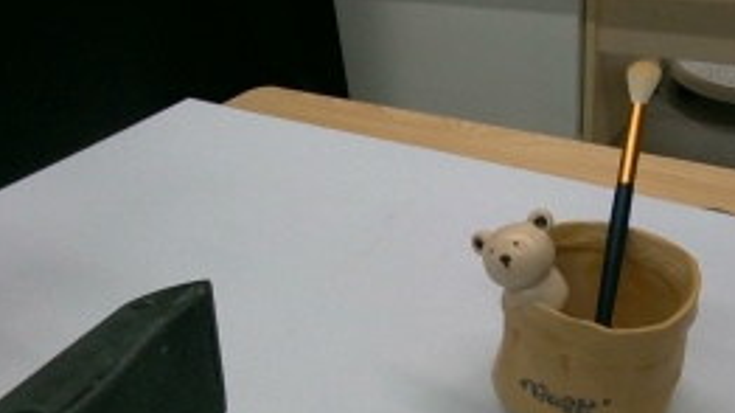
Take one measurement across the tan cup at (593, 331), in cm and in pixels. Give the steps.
Real size: about 6.7 cm
Edges: (516, 306), (681, 361)
Apparent size = sqrt((681 - 516)^2 + (361 - 306)^2) = 174 px
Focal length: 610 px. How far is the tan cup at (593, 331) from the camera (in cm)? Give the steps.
Depth = focal length * real size / apparent size = 610 * 6.7 / 174 = 23.5 cm
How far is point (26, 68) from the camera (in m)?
1.053
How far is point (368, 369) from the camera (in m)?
0.320
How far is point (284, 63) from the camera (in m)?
1.546
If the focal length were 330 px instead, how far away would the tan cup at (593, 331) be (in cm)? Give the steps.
Depth = focal length * real size / apparent size = 330 * 6.7 / 174 = 12.7 cm
